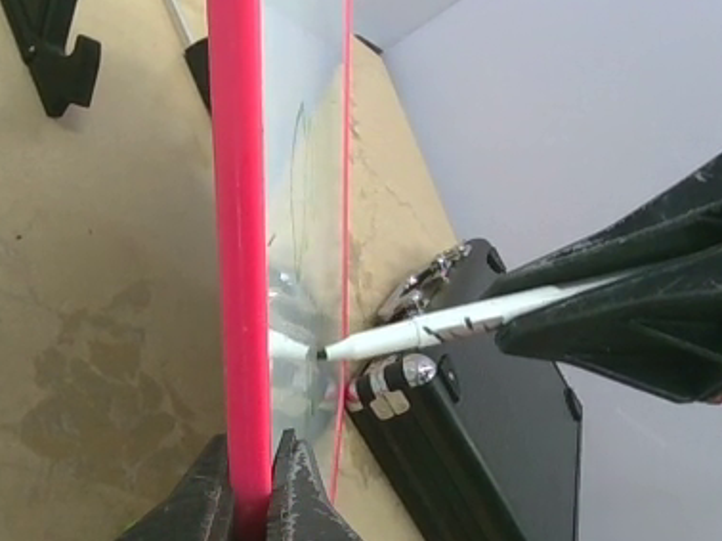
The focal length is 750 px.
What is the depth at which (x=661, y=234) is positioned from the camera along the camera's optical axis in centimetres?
23.7

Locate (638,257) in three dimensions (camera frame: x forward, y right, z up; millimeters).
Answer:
(239, 86, 4)

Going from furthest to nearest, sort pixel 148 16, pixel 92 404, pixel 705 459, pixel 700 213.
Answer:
pixel 705 459 > pixel 148 16 > pixel 92 404 > pixel 700 213

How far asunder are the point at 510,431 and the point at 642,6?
0.53 meters

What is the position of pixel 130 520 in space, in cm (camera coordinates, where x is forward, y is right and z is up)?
(27.8, -9.0, -9.8)

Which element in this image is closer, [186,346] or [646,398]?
[186,346]

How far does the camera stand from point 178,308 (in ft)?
1.20

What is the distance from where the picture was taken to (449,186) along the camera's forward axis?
2.986ft

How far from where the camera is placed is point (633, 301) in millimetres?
225

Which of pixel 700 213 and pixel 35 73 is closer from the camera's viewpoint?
pixel 700 213

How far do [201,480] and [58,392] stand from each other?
181mm

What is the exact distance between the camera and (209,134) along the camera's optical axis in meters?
0.47

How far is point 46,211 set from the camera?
0.32 m

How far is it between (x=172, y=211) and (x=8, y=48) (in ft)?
0.36

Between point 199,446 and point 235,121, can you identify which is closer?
point 235,121

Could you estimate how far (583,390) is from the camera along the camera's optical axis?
81.1 cm

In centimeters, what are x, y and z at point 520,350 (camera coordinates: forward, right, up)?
(23.7, 5.0, -2.6)

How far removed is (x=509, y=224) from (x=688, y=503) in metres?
0.35

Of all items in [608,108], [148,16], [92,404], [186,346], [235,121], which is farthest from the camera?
[608,108]

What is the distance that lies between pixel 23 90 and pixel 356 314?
0.903ft

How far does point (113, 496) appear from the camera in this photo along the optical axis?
276 millimetres

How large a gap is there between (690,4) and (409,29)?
31.1cm

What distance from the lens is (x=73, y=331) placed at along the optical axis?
29.8 cm
